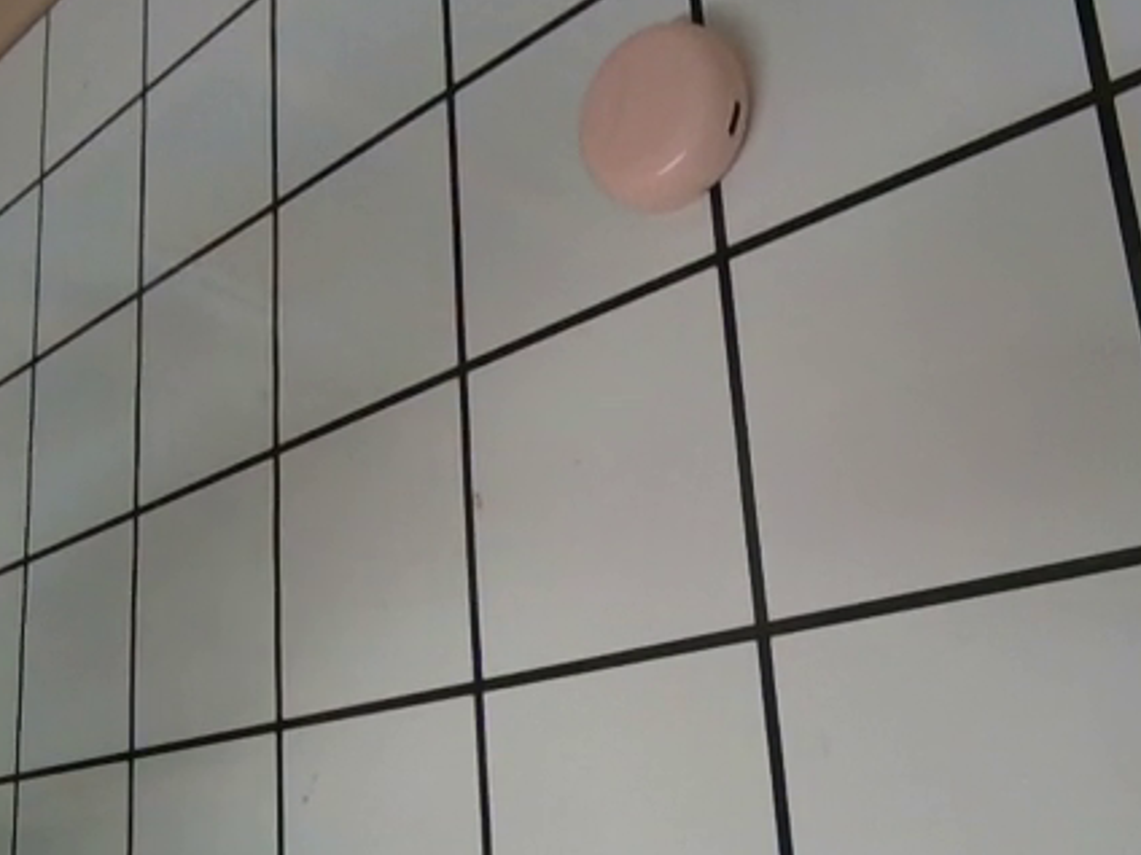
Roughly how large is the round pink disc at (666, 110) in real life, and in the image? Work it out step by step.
True size ≈ 4.8 cm
Opposite edges: (666, 22), (666, 211)
Size in pixels = 211 - 22 = 189 px
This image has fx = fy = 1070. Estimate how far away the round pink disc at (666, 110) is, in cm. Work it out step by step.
Distance = focal length × true size / size in pixels = 1070 × 4.8 / 189 = 27.2 cm
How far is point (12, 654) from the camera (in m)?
0.489
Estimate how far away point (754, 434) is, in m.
0.267
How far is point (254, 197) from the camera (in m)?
0.415
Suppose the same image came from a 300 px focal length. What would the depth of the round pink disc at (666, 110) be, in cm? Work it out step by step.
Distance = focal length × true size / size in pixels = 300 × 4.8 / 189 = 7.6 cm
